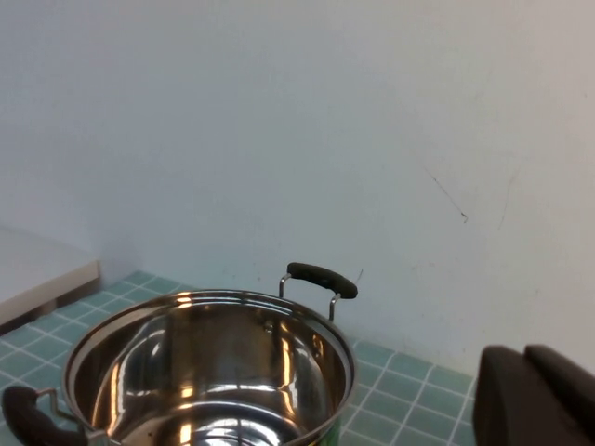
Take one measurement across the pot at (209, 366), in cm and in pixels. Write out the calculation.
Physical span ≈ 23.0 cm
Edges: (70, 354), (352, 354)
Span in the image = 352 - 70 = 282 px
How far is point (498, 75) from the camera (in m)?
0.577
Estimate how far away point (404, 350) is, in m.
0.731
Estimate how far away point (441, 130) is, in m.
0.621
